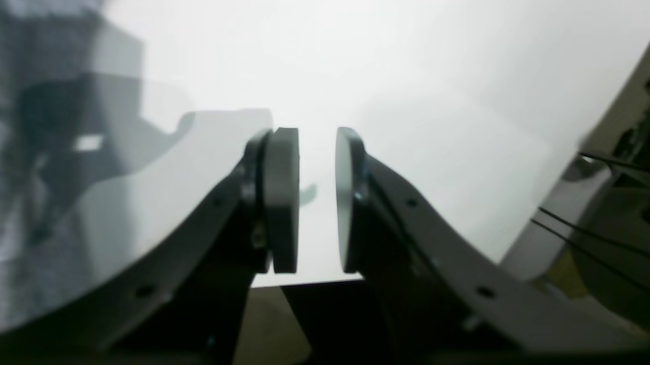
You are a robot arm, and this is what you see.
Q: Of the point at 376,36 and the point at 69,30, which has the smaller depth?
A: the point at 69,30
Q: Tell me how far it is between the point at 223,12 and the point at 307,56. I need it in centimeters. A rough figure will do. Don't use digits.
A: four centimetres
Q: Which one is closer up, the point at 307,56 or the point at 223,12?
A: the point at 223,12
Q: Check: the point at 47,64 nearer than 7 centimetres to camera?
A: nope
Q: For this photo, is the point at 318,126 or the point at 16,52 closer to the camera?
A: the point at 16,52
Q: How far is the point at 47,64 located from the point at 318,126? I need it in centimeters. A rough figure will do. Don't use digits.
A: eleven centimetres
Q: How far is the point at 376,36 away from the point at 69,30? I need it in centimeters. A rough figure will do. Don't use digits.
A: twelve centimetres
